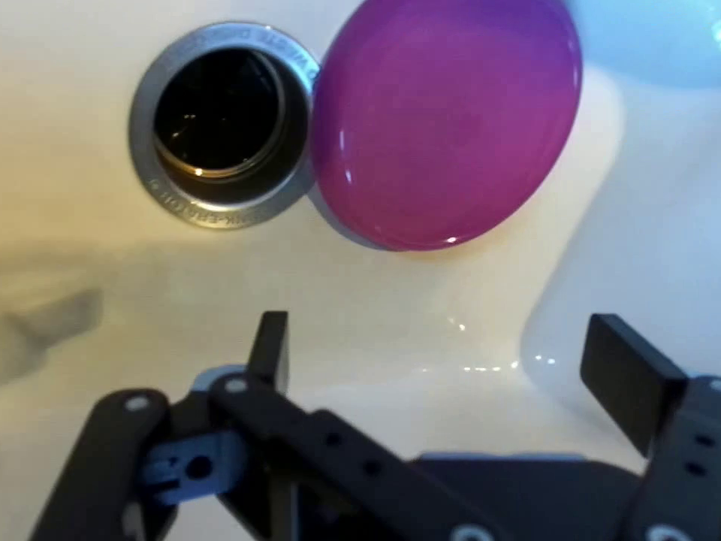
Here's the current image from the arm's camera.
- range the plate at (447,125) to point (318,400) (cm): 24
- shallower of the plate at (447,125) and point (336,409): plate at (447,125)
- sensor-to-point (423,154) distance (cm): 32
